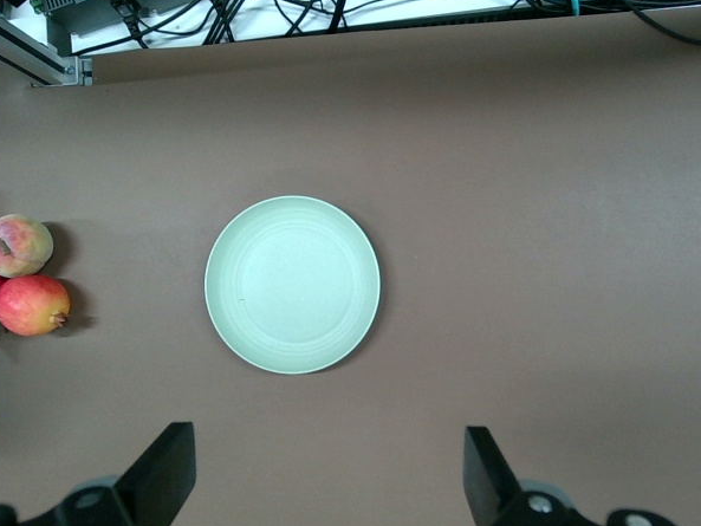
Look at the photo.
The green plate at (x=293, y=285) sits 23.7in from the camera.
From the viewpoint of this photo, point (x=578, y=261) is 22.3in away.
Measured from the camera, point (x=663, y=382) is 21.6in away.
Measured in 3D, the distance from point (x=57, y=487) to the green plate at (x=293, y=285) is 17.0in.
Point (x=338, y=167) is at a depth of 23.9in.
